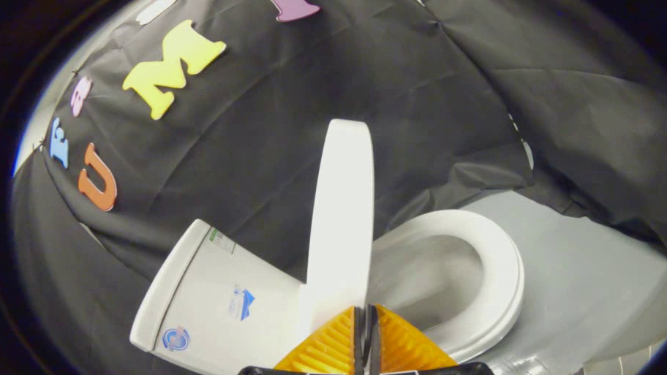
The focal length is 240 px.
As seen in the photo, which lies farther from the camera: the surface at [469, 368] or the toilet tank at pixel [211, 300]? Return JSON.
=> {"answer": "toilet tank at pixel [211, 300]"}
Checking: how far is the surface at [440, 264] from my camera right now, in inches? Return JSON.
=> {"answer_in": 16.5}
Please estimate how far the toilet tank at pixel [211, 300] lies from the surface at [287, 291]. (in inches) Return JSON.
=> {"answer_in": 8.7}
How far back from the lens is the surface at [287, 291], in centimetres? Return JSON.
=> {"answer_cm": 52.1}
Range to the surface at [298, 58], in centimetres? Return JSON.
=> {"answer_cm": 70.7}
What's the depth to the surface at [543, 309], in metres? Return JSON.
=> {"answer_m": 0.347}
